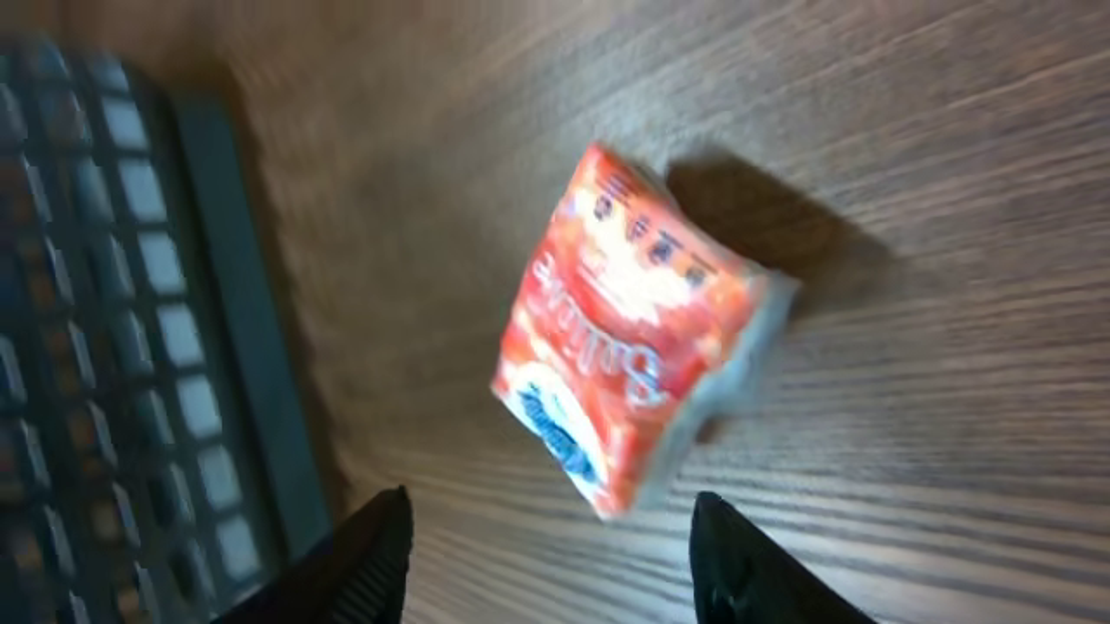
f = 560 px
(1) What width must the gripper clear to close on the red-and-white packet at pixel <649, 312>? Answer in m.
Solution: 0.054 meters
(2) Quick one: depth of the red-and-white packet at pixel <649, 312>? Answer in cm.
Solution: 10.8 centimeters
